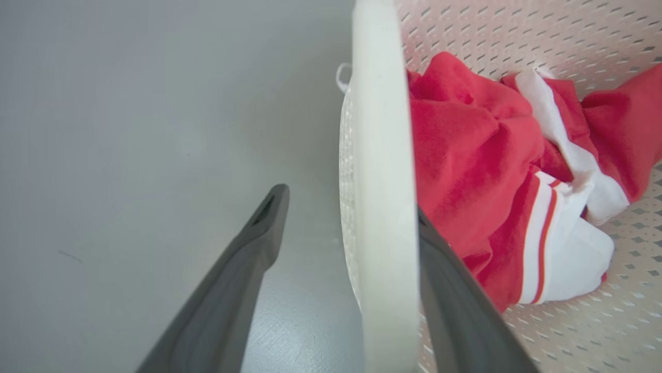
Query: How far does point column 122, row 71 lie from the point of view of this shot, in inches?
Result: 7.3 inches
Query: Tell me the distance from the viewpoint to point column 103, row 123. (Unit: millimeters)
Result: 184 millimeters
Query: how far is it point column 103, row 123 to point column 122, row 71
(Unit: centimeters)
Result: 4.2 centimeters
